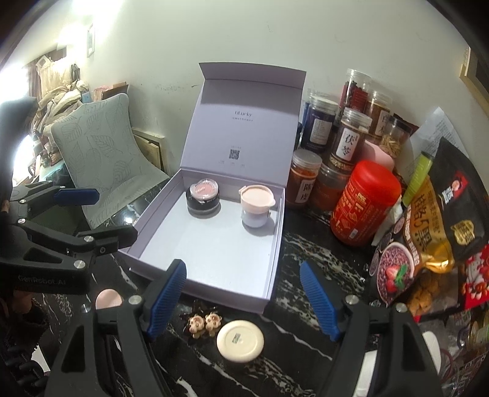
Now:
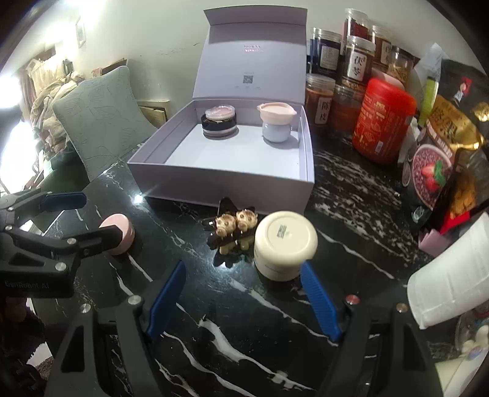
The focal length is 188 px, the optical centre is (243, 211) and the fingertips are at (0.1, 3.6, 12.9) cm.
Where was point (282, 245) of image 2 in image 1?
[235, 349]
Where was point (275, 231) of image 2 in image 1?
[231, 338]
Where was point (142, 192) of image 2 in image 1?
[132, 270]
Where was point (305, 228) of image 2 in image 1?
[254, 336]
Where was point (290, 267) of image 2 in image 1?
[240, 362]
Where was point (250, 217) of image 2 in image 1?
[215, 322]
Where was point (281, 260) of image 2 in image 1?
[233, 359]
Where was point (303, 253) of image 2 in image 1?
[249, 355]
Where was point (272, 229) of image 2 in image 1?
[229, 336]
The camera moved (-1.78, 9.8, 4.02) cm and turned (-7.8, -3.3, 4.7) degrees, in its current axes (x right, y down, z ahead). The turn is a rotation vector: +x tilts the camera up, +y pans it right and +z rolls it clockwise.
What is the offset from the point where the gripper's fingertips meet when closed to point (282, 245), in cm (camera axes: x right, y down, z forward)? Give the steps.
Match in image 1: (235, 349)
Lens distortion: too large to triangulate
Depth ~ 14.0 cm
Right of the camera = (x - centre x) * depth / focal length = (282 - 243) * 14.0 / 188 = 2.9 cm
Down from the camera = (y - centre y) * depth / focal length = (245 - 211) * 14.0 / 188 = 2.5 cm
Offset = (right, down, depth) - fingertips = (2.9, 2.5, 14.0) - (0.1, 3.6, 12.9) = (2.8, -1.1, 1.1) cm
Is that point where the fingertips would close? maybe
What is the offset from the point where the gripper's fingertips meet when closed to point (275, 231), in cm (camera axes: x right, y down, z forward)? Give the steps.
Match in image 1: (231, 338)
Lens distortion: too large to triangulate
Depth ~ 14.8 cm
Right of the camera = (x - centre x) * depth / focal length = (275 - 243) * 14.8 / 188 = 2.5 cm
Down from the camera = (y - centre y) * depth / focal length = (231 - 211) * 14.8 / 188 = 1.6 cm
Offset = (right, down, depth) - fingertips = (2.5, 1.6, 14.8) - (0.1, 3.6, 12.9) = (2.4, -2.0, 1.9) cm
Is that point where the fingertips would close? no
